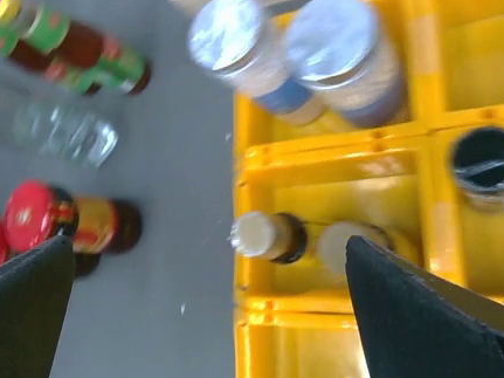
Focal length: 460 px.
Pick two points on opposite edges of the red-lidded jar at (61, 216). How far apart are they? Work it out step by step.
Real size ≈ 14.1 cm
Opposite edges: (5, 216), (139, 218)
Apparent size = sqrt((139 - 5)^2 + (218 - 216)^2) = 134 px
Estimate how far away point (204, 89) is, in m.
0.511
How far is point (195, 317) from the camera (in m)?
0.468
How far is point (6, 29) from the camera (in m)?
0.424
